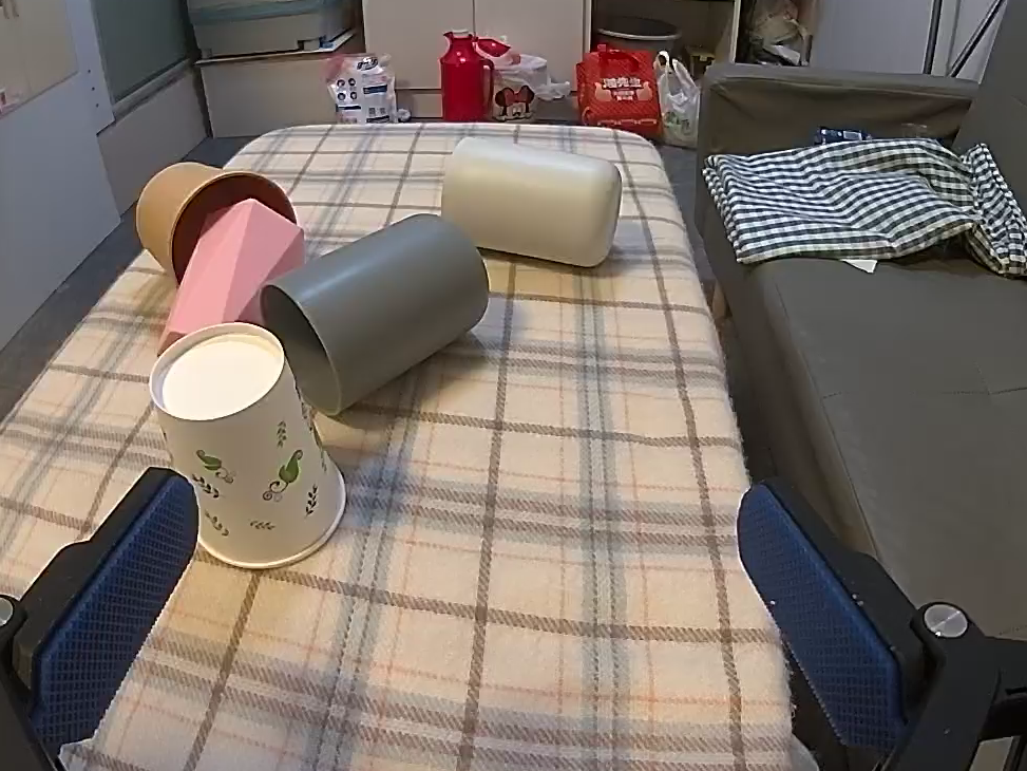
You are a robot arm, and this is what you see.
A person stands opposite the camera, facing it. Is 'reach left from the grey cup @ (377,315)' the right advice for getting the cream cup @ (534,202)?
yes

Hauling the cream cup @ (534,202) over to the grey cup @ (377,315), which side of the cream cup @ (534,202) is the trailing side, right or left?
right

Which half of the photo should I crop off to remove the brown cup @ (203,202), left or right?
left

Which image half, left or right, should the arm drop a lid in so it shares a side with the part of the checked cloth @ (872,202)?
right

Looking at a transparency of this image from the side where it reads correctly, is the brown cup @ (203,202) to the right or left?
left

